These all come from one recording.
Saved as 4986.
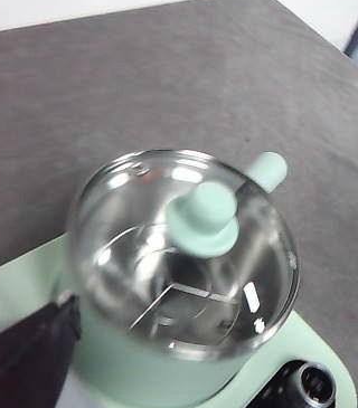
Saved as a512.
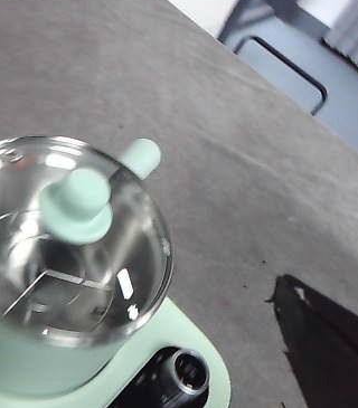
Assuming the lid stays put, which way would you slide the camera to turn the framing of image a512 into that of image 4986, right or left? left
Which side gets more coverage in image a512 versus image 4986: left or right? right
